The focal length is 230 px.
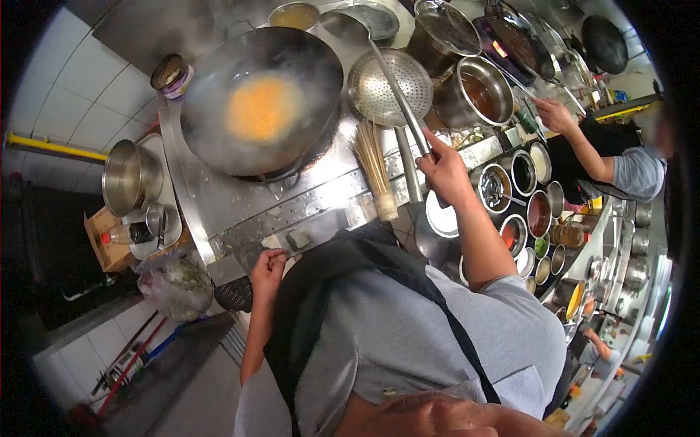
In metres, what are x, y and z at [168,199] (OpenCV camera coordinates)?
(-0.615, -0.028, 0.628)

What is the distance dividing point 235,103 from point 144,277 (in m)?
1.03

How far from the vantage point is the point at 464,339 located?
160mm

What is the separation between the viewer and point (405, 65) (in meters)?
0.58

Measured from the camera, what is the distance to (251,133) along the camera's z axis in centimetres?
54.9

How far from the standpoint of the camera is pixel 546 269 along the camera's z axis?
0.60 metres

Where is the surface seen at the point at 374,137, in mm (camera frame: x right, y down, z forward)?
(96, -198, 606)

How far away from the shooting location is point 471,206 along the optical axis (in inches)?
13.02

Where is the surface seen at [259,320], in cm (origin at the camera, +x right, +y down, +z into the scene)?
(-16.5, 23.0, 39.5)

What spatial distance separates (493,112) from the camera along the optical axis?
637 mm

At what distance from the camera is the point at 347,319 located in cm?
22.8

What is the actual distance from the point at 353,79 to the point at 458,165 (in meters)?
0.41

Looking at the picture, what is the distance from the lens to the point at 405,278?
267 millimetres

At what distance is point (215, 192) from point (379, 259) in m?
0.58

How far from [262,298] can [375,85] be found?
2.154ft

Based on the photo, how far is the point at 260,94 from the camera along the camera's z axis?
54.6 centimetres
